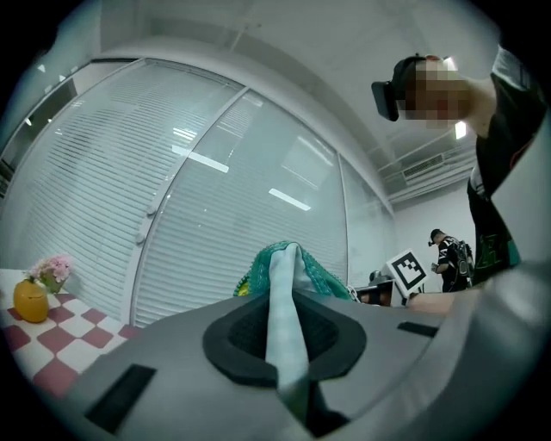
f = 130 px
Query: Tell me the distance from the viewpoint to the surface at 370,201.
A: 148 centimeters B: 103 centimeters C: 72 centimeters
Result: A
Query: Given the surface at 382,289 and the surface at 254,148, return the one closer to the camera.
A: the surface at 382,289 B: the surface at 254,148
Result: A
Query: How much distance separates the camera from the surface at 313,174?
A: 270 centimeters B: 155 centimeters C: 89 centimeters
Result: C
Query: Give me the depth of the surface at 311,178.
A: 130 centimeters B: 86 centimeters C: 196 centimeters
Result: B
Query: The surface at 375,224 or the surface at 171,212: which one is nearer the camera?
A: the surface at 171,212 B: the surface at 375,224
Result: A
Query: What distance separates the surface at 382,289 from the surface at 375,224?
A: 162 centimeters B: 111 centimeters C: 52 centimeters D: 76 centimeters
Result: A
